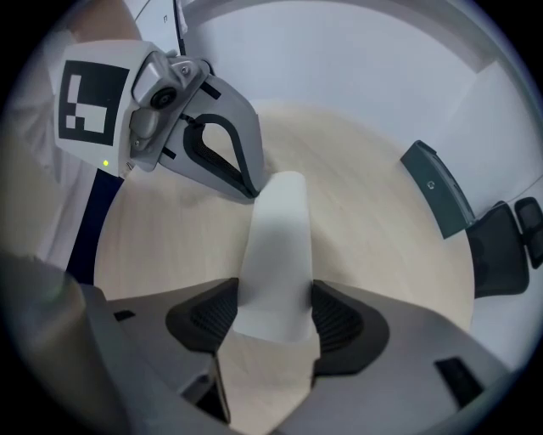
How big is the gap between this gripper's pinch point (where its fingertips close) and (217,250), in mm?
63

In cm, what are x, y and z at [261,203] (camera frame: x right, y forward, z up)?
(-1.3, 14.6, 1.6)

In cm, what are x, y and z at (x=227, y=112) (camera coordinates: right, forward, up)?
(-3.4, 7.8, 7.9)

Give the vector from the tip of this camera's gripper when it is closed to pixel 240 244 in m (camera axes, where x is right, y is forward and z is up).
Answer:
(-0.029, 0.032, 0.023)

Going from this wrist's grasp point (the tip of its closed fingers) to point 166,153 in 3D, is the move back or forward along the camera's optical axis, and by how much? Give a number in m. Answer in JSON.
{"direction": "back", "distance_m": 0.019}

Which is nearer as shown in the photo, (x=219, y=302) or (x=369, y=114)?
(x=219, y=302)

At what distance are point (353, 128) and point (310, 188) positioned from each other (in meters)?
0.344

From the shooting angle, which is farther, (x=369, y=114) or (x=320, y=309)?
(x=369, y=114)

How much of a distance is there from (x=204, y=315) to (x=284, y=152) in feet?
0.810

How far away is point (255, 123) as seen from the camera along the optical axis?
0.303 feet

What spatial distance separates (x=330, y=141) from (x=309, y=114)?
0.592 ft

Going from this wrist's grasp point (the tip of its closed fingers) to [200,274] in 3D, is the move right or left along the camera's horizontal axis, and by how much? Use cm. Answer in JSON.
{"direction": "left", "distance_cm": 7.1}

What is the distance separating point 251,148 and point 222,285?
110 mm

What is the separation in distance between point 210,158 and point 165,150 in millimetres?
43

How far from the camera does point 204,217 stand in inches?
5.96

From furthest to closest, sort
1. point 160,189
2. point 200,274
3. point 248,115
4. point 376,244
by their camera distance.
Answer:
point 160,189, point 376,244, point 200,274, point 248,115

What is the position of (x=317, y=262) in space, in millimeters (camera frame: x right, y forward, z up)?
(49, 132, -50)

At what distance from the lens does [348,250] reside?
0.140 meters

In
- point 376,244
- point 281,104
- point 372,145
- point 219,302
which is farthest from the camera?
point 281,104

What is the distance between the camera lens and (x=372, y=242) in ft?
0.475

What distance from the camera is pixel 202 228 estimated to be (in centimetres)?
14.4

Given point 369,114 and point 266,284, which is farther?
point 369,114

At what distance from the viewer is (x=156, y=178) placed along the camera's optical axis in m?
0.182

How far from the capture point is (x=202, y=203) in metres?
0.161

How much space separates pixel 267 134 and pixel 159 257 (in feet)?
0.965

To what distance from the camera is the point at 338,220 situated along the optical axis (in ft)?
0.518

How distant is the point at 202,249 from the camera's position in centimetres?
13.2
